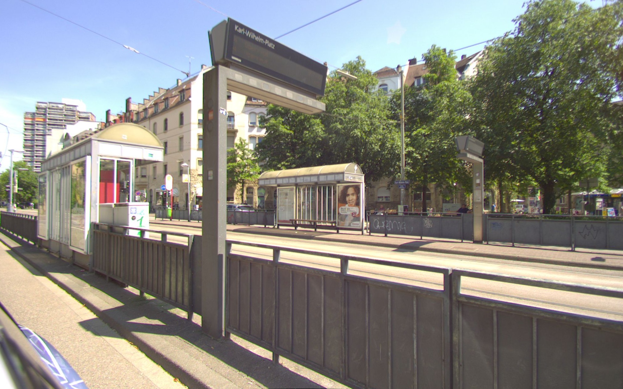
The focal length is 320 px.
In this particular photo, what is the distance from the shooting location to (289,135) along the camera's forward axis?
29.4 m

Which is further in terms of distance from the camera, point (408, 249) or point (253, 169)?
point (253, 169)

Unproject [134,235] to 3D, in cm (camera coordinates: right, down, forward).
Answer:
(-274, 65, 516)

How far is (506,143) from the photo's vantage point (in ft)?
54.6

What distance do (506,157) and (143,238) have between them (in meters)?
18.0

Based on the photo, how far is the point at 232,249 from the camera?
10.5m

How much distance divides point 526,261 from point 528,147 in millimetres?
14303

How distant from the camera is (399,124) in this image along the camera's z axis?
26.6 m

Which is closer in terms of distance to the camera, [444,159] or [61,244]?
[61,244]

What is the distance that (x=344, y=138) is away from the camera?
23.6m

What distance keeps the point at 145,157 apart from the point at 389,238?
28.9 ft

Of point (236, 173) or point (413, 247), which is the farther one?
point (236, 173)

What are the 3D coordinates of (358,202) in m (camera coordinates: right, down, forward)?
(2.14, 0.36, 13.51)

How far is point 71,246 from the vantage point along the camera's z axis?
22.0ft

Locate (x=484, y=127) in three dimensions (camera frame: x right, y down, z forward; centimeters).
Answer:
(1121, -403, 2040)

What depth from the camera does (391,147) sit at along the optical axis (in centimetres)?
2253

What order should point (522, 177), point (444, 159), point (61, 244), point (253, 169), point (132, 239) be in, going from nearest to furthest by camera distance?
point (132, 239), point (61, 244), point (522, 177), point (444, 159), point (253, 169)

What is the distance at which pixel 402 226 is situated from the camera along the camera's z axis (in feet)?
40.1

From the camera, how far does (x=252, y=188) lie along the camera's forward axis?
4564cm

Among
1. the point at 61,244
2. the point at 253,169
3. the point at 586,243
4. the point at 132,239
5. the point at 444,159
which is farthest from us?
the point at 253,169

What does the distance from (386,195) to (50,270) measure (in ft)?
131

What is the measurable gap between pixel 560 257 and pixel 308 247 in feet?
22.3

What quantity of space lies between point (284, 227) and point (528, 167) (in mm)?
14318
